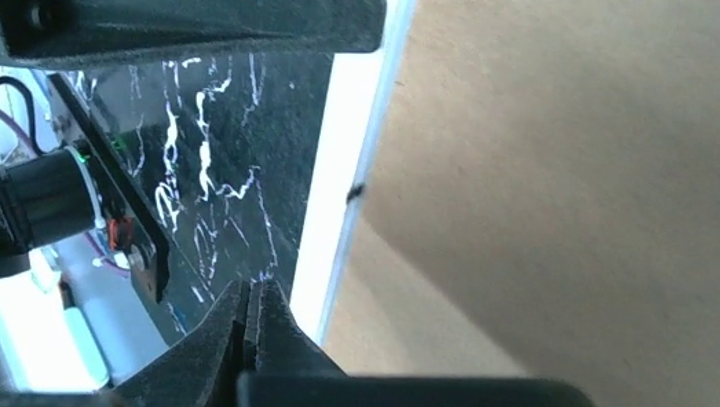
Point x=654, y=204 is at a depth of 114 mm.
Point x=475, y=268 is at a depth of 152 mm.
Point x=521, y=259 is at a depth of 141 mm.
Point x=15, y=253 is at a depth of 362 mm.
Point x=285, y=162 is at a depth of 212 mm.
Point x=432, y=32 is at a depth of 139 mm.
